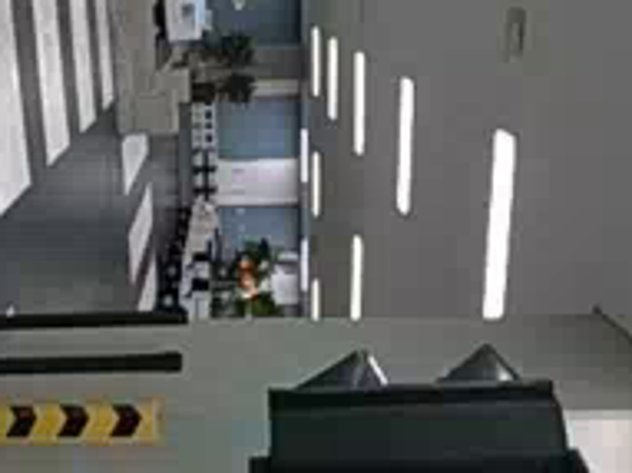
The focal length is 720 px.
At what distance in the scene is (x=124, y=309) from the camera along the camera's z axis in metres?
6.593

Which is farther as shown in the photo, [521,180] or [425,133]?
[425,133]

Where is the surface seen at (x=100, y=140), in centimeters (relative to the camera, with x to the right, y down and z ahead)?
(-172.9, -76.9, 555.2)

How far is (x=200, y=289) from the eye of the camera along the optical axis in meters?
9.948

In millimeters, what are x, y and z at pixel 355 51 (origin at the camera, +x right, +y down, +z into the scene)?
(470, -2327, 9038)

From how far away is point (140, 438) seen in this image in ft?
8.323

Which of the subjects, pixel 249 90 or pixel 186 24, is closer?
pixel 186 24

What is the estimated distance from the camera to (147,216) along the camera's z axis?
27.723ft

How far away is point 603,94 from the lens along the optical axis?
329.9cm

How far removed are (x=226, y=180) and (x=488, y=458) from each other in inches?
401.84

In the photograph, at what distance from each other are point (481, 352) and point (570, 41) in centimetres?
202.6

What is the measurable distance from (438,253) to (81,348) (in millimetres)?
3388

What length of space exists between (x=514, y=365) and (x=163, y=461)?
1394 mm

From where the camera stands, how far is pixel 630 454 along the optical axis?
9.005ft

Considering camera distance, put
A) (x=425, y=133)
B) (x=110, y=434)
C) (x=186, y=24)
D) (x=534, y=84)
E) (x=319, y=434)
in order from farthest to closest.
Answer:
(x=186, y=24), (x=425, y=133), (x=534, y=84), (x=110, y=434), (x=319, y=434)

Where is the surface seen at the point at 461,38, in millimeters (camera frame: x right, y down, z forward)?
(981, -1378, 5089)

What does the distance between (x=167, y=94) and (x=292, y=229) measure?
18.233 feet

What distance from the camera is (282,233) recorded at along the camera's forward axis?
12071mm

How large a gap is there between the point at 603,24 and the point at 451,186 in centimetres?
228.5

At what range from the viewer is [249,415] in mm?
2616

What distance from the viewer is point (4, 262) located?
126.00 inches

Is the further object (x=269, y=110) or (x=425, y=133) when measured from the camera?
(x=269, y=110)

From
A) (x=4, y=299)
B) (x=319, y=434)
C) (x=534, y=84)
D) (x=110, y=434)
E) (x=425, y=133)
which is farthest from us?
(x=425, y=133)
